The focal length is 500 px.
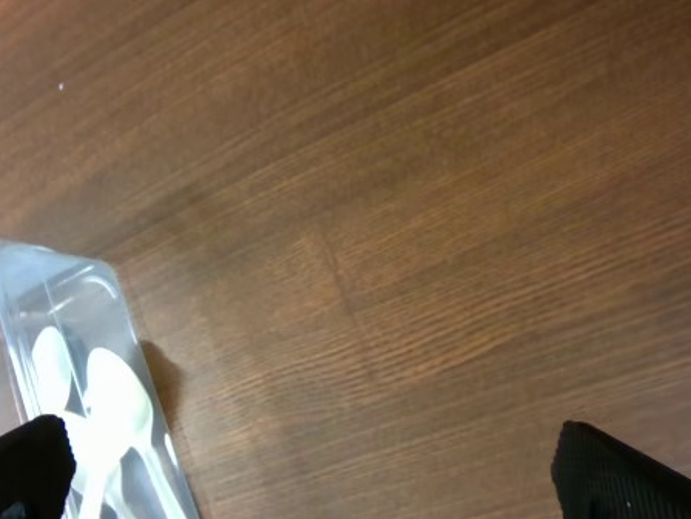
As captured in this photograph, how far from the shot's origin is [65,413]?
307 millimetres

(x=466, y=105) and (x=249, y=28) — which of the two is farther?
(x=249, y=28)

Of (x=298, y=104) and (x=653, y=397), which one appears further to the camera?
(x=298, y=104)

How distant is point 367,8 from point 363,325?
18.2cm

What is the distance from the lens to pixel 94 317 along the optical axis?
31.8 centimetres

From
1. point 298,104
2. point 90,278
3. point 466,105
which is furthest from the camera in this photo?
point 90,278

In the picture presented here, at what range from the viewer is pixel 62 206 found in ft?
1.10

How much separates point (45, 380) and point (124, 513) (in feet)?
0.34

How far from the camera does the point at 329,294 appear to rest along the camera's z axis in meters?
0.28

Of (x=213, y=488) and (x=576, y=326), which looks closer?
(x=576, y=326)

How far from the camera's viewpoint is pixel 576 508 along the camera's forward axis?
90mm

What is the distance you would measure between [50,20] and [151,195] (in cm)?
16.7

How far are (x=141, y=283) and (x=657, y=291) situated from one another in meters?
0.29

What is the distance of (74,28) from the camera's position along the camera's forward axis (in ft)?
1.14

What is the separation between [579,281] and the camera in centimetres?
25.0

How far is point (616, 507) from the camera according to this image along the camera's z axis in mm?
80

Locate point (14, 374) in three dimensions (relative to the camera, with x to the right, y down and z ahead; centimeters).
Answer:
(-23.1, 8.0, 33.2)

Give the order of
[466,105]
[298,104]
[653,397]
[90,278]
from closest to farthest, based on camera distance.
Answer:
[653,397] < [466,105] < [298,104] < [90,278]

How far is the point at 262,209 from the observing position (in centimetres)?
29.6

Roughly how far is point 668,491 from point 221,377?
10.08 inches

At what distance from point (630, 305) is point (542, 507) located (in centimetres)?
10.5

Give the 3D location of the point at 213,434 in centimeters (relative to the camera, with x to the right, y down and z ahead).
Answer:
(-7.8, 10.4, 29.1)

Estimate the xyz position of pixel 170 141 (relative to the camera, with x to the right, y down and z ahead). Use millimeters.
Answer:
(-114, -77, 317)
